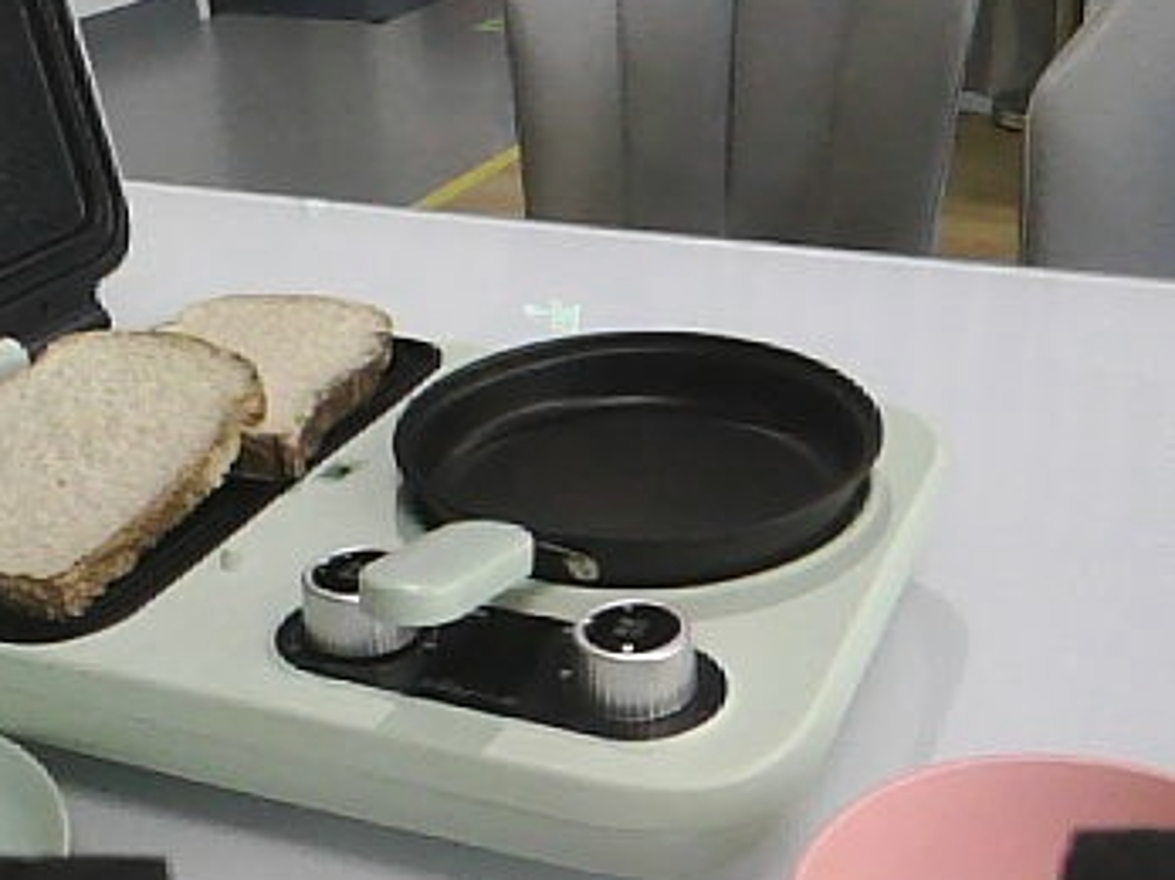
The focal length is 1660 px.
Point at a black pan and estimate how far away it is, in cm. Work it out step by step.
Position in the image: (661, 462)
Edge pixels: (397, 458), (875, 458)
Size in the image = 875 - 397 = 478 px
Physical size ~ 15.6 cm
Depth = focal length * physical size / size in the image = 1660 * 15.6 / 478 = 54.2 cm
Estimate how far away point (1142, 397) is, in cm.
75.3
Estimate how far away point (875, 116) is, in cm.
174.5
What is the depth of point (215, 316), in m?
0.68
